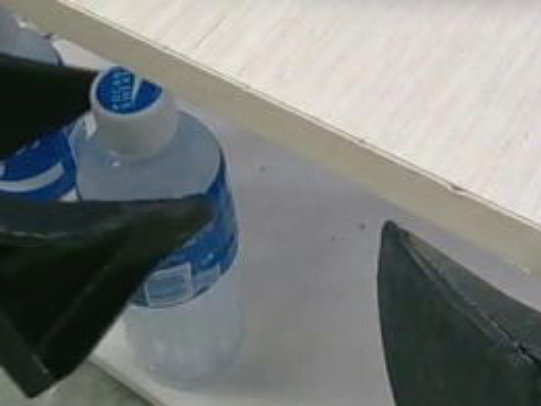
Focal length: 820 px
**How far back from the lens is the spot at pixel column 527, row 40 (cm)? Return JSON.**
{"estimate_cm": 19.3}

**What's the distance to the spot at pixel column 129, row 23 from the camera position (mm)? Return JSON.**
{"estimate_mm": 198}

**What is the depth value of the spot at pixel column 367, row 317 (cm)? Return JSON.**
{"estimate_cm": 46.8}

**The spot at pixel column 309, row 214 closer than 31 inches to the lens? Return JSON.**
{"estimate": true}

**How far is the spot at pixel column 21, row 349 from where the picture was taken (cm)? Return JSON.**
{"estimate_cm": 24.4}

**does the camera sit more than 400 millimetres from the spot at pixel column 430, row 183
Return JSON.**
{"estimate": false}

